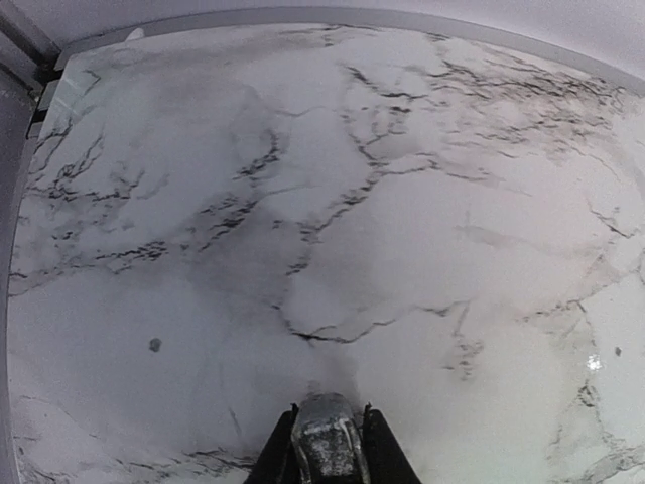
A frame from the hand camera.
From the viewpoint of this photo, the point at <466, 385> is 10.2 centimeters away.
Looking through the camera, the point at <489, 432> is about 9.9 centimeters away.
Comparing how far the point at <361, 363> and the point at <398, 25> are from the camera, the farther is the point at <398, 25>.
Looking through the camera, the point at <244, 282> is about 10.8 centimeters away.
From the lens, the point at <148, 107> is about 12.0 centimeters away.
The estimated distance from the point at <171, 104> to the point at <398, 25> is 10.2 centimeters.
